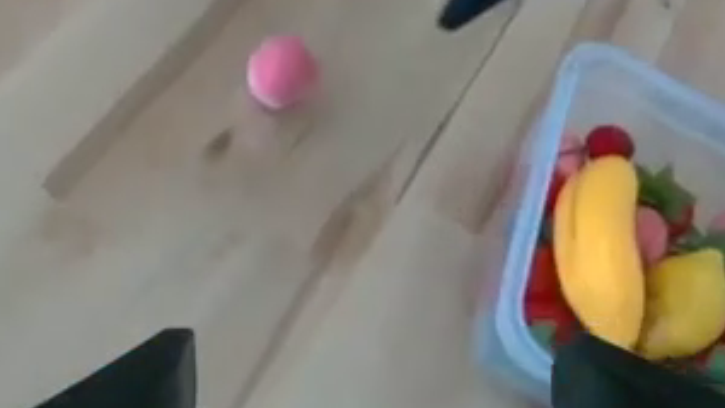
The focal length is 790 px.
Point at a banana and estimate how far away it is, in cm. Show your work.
Pixel: (598, 199)
Edges: (557, 257), (637, 251)
Size in pixels = √((637 - 557)² + (257 - 251)²) = 80 px
True size ≈ 3.4 cm
Depth = focal length · true size / size in pixels = 790 · 3.4 / 80 = 33.6 cm
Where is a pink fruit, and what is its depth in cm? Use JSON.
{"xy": [651, 223], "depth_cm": 37.8}
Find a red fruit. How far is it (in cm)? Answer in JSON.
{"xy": [607, 143], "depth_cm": 37.9}
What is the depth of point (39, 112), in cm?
34.1
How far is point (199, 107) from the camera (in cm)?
36.6
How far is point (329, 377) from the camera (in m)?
0.335
